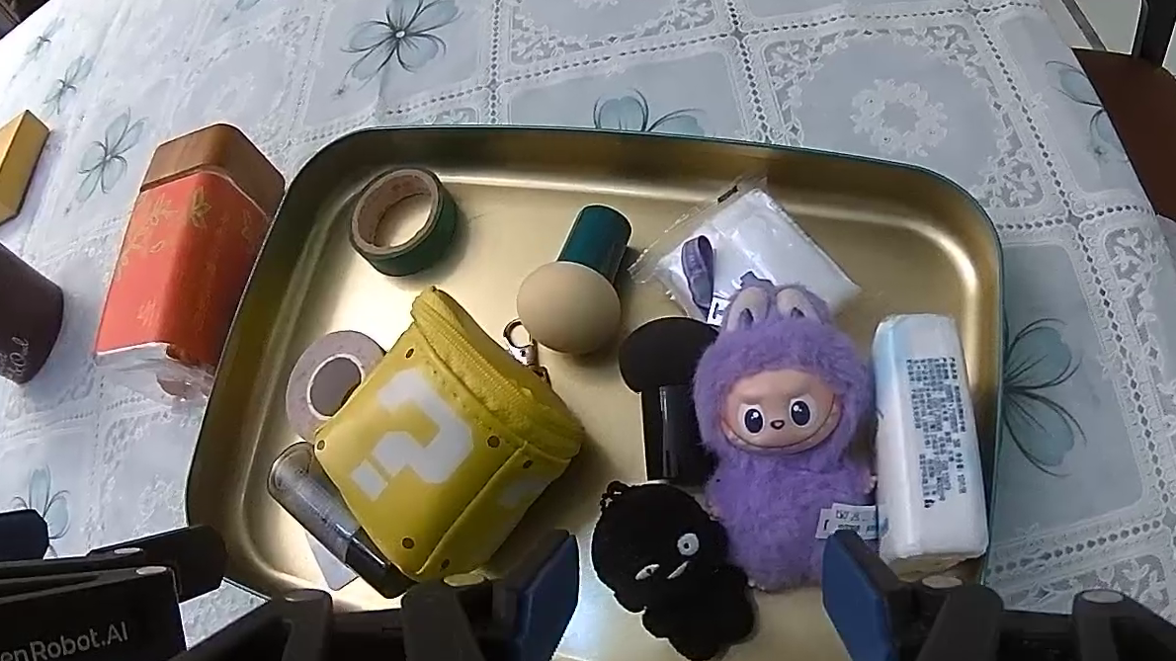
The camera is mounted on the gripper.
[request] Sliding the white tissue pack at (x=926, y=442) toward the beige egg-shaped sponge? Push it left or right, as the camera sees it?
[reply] left
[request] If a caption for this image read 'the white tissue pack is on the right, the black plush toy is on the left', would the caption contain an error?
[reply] no
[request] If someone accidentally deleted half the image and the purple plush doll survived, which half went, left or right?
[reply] left
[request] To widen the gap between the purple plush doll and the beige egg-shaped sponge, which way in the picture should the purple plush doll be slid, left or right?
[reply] right
